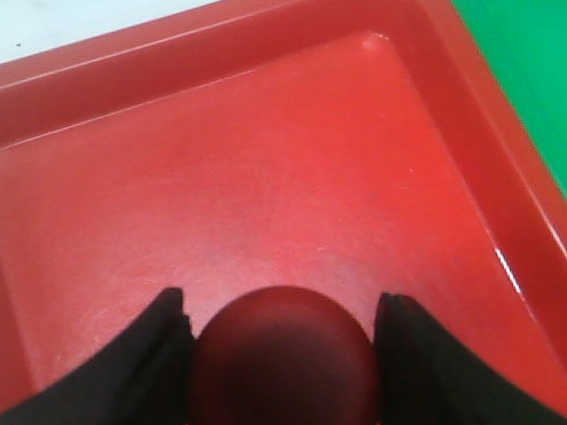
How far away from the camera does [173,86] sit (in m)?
0.277

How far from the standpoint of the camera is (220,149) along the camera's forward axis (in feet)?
0.896

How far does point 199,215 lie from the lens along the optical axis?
0.859ft

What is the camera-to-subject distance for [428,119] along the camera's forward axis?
28.3 centimetres

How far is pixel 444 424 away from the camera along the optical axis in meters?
0.083

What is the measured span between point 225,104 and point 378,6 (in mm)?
91

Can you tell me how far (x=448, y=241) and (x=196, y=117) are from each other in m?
0.135

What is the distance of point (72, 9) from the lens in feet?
0.965

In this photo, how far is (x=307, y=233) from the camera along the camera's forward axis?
0.262m

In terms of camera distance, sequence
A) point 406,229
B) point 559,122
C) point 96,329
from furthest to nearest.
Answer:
point 559,122 → point 406,229 → point 96,329

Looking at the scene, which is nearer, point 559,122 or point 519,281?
point 519,281

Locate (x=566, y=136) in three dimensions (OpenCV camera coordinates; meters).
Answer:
(0.144, -0.039, 0.287)

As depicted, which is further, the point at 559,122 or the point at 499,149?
the point at 559,122

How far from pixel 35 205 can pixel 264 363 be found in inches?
7.49

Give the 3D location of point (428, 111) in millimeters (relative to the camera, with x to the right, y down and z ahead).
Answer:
(73, -51, 283)

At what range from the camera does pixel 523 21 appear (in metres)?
0.307

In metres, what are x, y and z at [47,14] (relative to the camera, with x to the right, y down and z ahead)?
(-0.122, -0.102, 0.293)

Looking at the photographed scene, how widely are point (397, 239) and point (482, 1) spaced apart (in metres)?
0.148

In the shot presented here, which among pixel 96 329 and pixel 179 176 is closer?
pixel 96 329

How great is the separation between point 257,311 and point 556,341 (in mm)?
188

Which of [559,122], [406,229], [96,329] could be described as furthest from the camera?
[559,122]

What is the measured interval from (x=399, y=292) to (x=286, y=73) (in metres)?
0.124

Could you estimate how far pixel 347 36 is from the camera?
0.291 m
